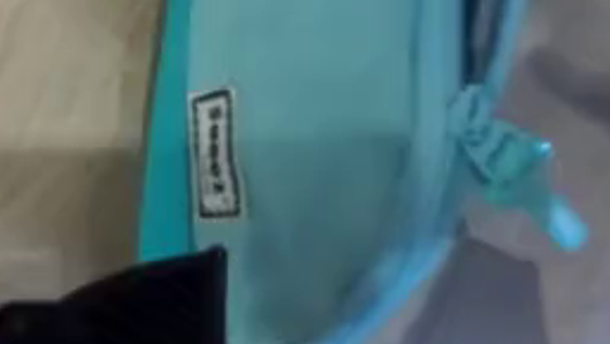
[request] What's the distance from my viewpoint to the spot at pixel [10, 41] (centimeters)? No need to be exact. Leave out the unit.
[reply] 25
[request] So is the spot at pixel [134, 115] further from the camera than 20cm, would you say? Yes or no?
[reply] yes
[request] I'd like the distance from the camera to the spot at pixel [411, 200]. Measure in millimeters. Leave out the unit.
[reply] 205
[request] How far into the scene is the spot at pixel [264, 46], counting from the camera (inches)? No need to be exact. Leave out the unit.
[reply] 8
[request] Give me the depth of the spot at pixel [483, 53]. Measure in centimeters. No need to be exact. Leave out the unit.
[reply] 20
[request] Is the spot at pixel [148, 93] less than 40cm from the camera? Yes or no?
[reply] yes
